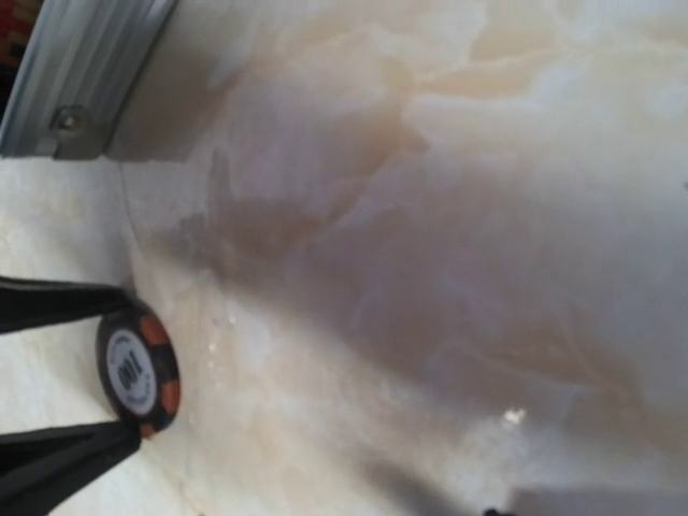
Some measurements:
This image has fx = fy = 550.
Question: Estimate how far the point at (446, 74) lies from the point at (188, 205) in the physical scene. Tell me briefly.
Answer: Close to 2.9 inches.

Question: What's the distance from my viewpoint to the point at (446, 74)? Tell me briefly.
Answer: 3.6 inches.

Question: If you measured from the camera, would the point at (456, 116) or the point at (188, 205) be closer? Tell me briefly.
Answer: That's the point at (456, 116).

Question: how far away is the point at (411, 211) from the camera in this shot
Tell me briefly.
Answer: Close to 3.9 inches.

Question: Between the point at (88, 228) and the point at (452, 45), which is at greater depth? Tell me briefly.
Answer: The point at (88, 228) is more distant.

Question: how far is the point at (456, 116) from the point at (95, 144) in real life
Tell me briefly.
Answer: My estimate is 4.4 inches.

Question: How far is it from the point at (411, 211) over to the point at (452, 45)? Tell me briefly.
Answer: It's about 1.2 inches.

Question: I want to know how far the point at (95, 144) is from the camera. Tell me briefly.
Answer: Somewhere near 6.0 inches.

